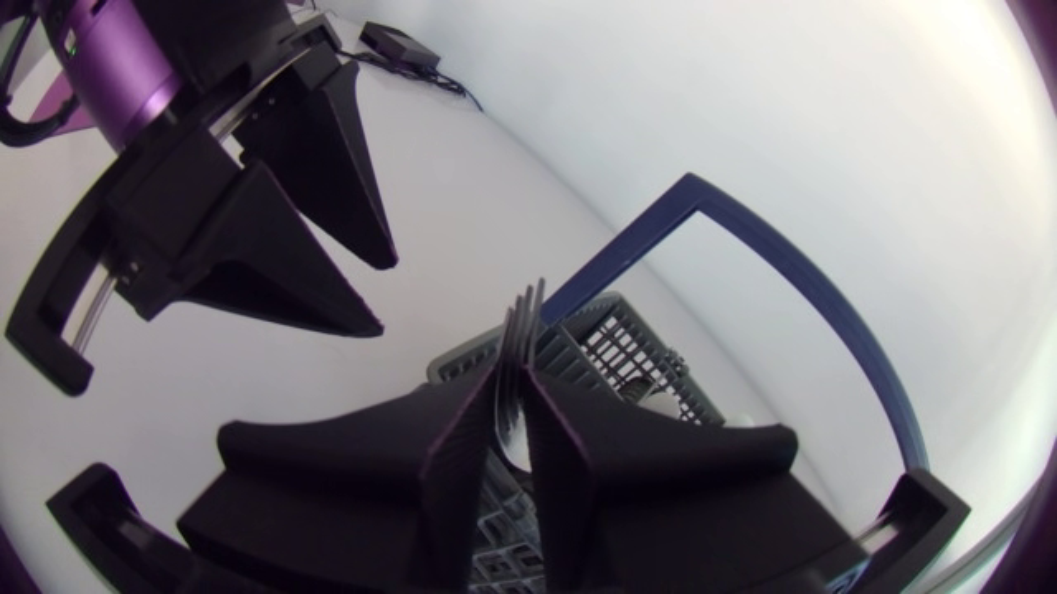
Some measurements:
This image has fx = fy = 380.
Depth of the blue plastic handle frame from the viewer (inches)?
4.7 inches.
